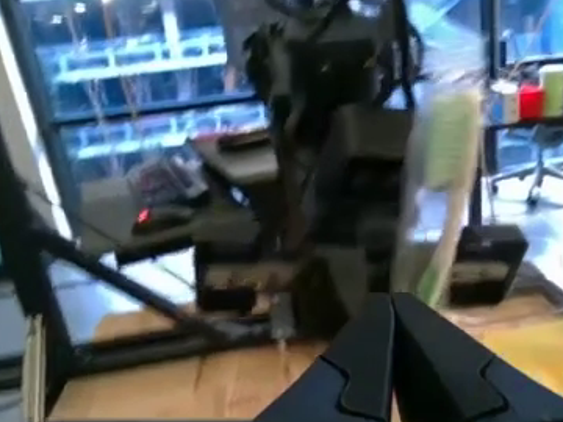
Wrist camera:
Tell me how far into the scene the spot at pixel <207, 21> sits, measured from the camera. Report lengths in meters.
3.51
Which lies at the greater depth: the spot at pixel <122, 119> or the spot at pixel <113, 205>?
spot at pixel <122, 119>
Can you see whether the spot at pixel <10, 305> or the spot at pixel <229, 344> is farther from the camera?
spot at pixel <10, 305>
